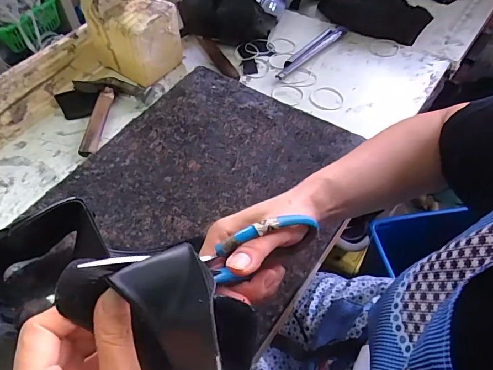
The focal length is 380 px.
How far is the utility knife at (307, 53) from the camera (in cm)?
67.8
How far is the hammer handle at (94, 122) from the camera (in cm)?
60.7
